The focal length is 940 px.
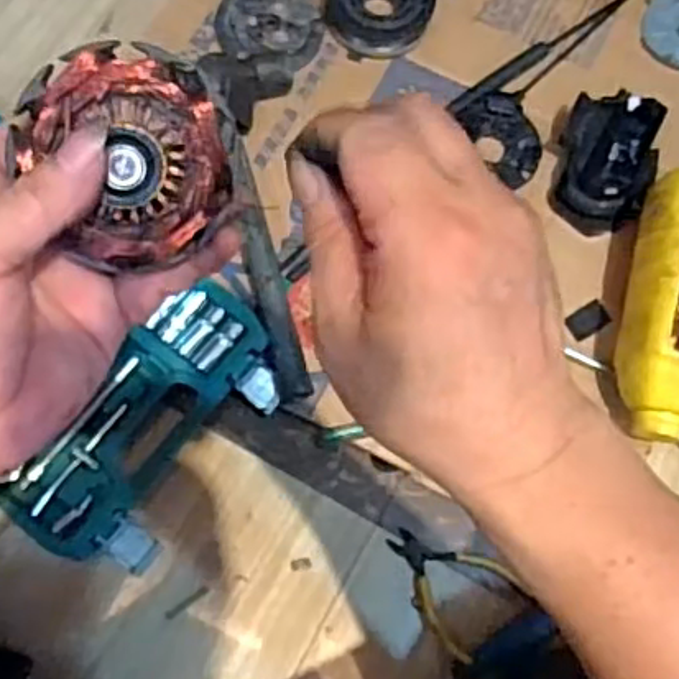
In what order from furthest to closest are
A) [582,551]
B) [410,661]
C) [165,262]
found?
[410,661], [165,262], [582,551]

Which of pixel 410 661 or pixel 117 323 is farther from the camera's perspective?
pixel 410 661

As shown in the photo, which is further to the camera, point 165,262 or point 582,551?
point 165,262

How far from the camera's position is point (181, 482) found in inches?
30.94

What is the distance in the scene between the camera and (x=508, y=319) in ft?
0.889

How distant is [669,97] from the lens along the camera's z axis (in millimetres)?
934

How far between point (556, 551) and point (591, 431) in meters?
0.040

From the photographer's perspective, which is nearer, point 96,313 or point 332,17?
point 96,313

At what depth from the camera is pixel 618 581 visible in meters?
0.273

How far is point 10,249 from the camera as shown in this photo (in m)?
0.287

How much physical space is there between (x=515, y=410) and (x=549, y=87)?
2.346 feet

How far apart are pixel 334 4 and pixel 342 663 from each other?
61.3 cm

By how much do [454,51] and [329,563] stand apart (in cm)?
51.1

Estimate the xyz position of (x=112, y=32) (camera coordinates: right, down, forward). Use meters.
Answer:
(-0.227, -0.308, 0.932)

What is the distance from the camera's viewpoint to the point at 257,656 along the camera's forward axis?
757 millimetres

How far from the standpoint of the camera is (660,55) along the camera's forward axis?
949 mm

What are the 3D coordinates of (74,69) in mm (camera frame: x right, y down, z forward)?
(-89, -91, 315)

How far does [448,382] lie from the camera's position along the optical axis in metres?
0.268

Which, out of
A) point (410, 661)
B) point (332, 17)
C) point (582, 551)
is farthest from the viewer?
point (332, 17)

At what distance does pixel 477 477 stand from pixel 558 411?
3.3 centimetres

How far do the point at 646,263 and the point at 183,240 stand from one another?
55.0cm

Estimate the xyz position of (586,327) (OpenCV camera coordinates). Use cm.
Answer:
(22.1, -1.1, 84.7)

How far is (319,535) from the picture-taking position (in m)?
0.790
